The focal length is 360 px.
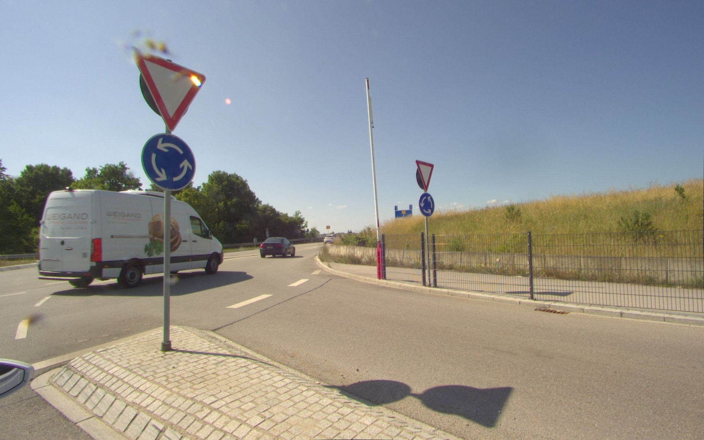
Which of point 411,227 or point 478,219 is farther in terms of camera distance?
point 411,227

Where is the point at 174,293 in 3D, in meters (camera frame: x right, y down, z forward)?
(-4.35, 1.57, 8.80)

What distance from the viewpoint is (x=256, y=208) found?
69773mm

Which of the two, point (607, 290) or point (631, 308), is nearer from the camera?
point (631, 308)

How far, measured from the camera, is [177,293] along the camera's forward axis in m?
8.78

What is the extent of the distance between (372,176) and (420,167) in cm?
210

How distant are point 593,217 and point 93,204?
19.7 m

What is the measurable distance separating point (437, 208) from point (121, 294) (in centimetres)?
810

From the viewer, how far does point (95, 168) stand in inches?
2327

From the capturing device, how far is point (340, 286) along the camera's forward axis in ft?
31.9

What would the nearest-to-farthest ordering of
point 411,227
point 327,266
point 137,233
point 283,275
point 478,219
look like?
point 137,233, point 283,275, point 327,266, point 478,219, point 411,227

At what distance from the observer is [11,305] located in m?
7.60

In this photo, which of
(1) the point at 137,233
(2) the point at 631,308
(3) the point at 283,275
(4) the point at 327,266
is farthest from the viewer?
(4) the point at 327,266

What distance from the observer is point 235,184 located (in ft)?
215

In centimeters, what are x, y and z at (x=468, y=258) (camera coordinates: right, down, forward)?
(443, 118, 1373)

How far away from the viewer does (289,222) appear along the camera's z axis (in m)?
68.1

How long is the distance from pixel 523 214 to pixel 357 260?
10660mm

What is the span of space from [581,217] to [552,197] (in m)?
4.02

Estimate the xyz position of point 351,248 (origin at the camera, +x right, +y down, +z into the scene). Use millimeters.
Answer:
(-36, 1172, 20041)

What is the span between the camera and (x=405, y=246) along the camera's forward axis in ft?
63.5

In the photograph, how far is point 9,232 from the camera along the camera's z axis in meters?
40.9

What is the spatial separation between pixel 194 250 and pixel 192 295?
443cm

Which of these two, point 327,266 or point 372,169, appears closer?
point 372,169
